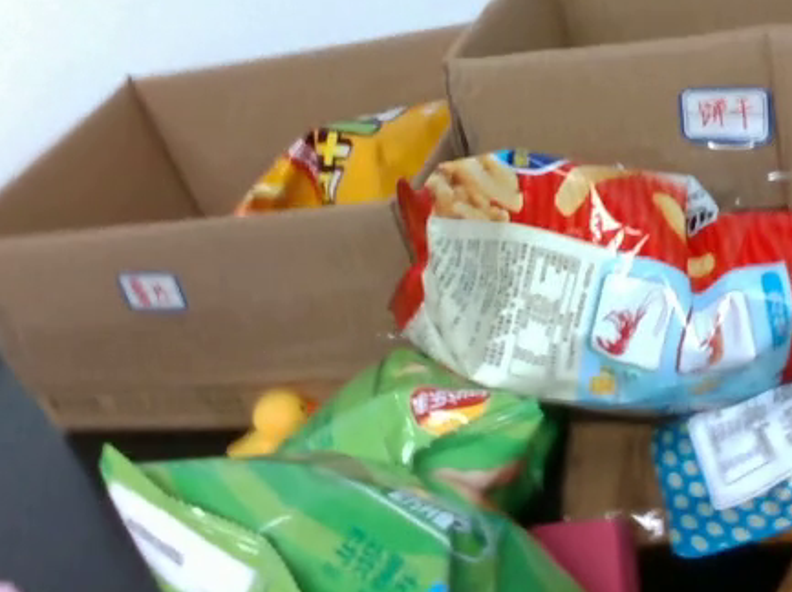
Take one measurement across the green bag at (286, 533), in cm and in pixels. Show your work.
True size ≈ 12.8 cm
Edges: (130, 530), (531, 540)
Size in the image = √((531 - 130)² + (540 - 530)²) = 401 px
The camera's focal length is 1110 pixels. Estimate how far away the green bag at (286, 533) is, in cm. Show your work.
Distance = focal length × true size / size in the image = 1110 × 12.8 / 401 = 35.4 cm
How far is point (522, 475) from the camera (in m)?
0.452
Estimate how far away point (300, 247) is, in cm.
54.0
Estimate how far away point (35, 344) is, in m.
0.635
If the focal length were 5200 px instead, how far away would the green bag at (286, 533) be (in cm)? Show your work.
Distance = focal length × true size / size in the image = 5200 × 12.8 / 401 = 166.0 cm
